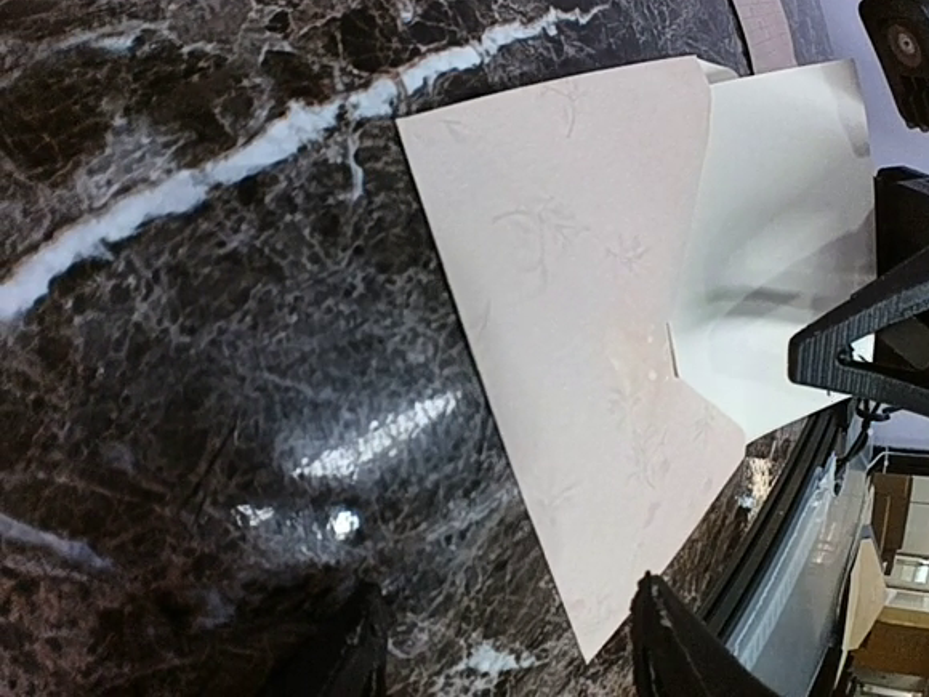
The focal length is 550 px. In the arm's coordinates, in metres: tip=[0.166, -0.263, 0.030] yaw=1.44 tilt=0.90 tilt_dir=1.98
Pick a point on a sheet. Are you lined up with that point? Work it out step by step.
Sheet: pixel (556, 185)
Where the gripper would land if it went straight down: (439, 573)
Error right in the picture ≈ 0.039 m
Error up in the picture ≈ 0.086 m
Picture right, in the arm's axes = (cos(yaw), sin(yaw)) = (cos(1.44), sin(1.44)) = (0.130, 0.991)
Picture up, in the arm's axes = (-sin(yaw), cos(yaw)) = (-0.991, 0.130)
Move = error right * picture right + error up * picture up = 0.039 * (0.130, 0.991) + 0.086 * (-0.991, 0.130) = (-0.080, 0.050) m
Target = tip + move = (0.166, -0.263) + (-0.080, 0.050) = (0.086, -0.213) m
Length of the move = sqrt((-0.080)^2 + 0.050^2) = 0.094 m
Lined up (within 0.02 m)? 0.094 >= 0.02, so no
